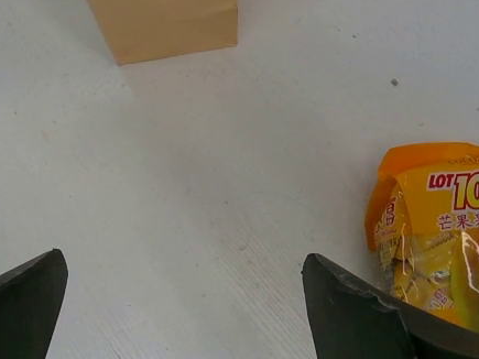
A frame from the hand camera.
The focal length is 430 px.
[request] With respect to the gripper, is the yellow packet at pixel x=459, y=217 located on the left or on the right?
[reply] Right
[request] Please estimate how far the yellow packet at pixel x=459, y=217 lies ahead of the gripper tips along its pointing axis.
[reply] 3.8 inches
